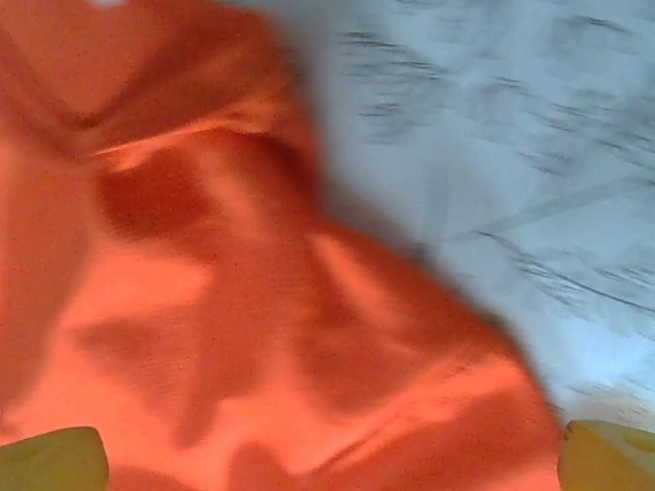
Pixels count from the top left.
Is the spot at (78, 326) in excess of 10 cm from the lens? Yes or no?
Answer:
Yes
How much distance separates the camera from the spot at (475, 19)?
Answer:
13.0 cm
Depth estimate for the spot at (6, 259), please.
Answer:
21.6 cm
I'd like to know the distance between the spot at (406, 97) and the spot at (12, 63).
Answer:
14.6 cm
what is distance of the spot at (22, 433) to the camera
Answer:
23.0 cm
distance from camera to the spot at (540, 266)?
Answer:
13.9 cm
